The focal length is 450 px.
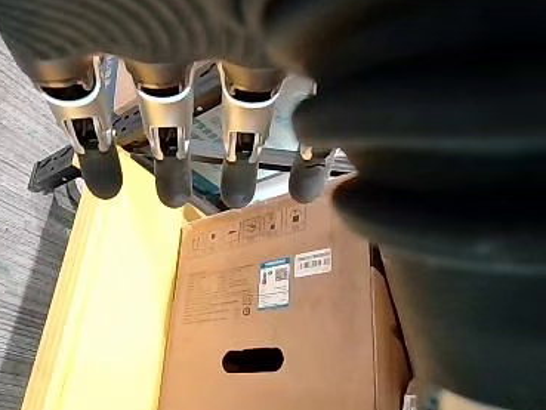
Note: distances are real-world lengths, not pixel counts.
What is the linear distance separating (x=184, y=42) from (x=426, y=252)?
0.05m

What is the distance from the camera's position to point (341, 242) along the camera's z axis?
509mm

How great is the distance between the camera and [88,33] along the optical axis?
77mm

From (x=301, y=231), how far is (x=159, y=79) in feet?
1.40

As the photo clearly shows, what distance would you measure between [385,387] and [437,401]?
0.39 m

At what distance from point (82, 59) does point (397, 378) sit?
0.42 metres

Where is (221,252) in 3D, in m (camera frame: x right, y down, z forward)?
(-0.069, 0.064, 0.594)

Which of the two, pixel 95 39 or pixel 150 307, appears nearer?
pixel 95 39

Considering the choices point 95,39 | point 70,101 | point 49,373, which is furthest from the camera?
point 49,373

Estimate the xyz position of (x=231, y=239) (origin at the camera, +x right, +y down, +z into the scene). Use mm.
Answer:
(-55, 46, 597)

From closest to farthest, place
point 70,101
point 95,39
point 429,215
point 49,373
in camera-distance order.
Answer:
1. point 429,215
2. point 95,39
3. point 70,101
4. point 49,373

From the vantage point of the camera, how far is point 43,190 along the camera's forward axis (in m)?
0.67

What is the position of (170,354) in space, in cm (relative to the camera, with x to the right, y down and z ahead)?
(-13.2, 19.5, 55.5)

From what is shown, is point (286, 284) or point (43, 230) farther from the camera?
point (43, 230)

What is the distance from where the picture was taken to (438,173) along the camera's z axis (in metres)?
0.06

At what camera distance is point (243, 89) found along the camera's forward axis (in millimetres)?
126

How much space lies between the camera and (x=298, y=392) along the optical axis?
0.44 metres

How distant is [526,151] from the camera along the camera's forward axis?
0.05 metres

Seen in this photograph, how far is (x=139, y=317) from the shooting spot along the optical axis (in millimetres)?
546

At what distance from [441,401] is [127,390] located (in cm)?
51.8

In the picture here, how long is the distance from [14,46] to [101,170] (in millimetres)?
69

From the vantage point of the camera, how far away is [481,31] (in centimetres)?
5.1

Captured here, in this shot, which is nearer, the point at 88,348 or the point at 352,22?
the point at 352,22
